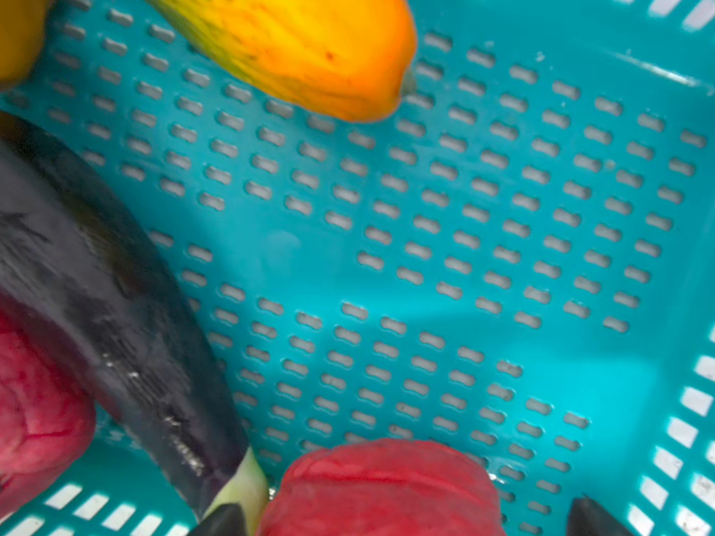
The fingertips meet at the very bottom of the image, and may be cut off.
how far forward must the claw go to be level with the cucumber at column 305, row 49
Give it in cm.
3.9 centimetres.
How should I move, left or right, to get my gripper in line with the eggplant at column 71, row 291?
Left.
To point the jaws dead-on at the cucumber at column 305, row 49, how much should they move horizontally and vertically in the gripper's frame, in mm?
21 millimetres left, 101 millimetres up.
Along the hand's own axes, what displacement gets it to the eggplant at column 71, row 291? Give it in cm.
8.6 centimetres left, 4.9 centimetres up, 2.7 centimetres forward.
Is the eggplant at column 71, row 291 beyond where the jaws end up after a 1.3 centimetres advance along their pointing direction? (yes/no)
Yes.
